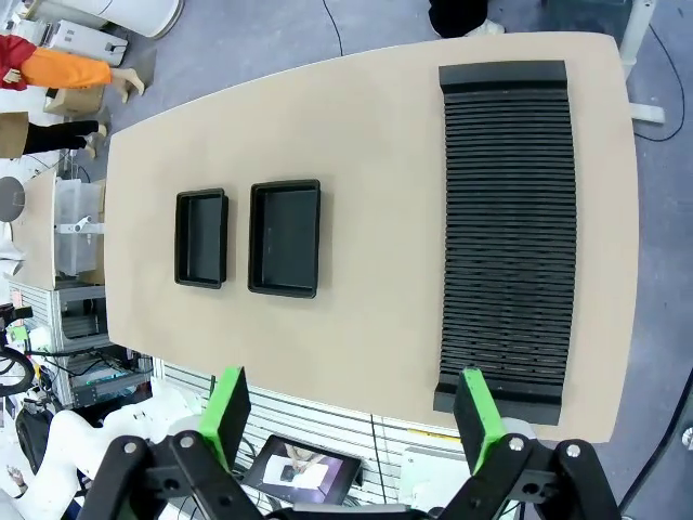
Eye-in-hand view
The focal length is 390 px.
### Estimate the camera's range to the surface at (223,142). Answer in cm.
~72.3 cm

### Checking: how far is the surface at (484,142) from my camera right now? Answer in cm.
~48.5 cm

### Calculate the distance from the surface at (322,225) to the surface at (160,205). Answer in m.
~0.441 m

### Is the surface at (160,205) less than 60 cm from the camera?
No

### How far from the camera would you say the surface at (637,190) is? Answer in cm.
~41.0 cm

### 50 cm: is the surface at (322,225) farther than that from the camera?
Yes

